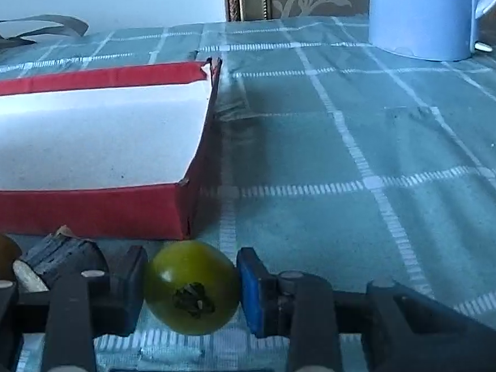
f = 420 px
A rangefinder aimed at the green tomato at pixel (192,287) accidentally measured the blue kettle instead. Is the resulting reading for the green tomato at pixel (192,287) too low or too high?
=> Too high.
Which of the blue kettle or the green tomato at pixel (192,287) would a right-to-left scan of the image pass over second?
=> The green tomato.
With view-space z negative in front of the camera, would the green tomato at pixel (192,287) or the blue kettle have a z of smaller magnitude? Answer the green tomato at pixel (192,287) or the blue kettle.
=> The green tomato.
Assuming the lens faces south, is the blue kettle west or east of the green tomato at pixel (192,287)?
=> West.
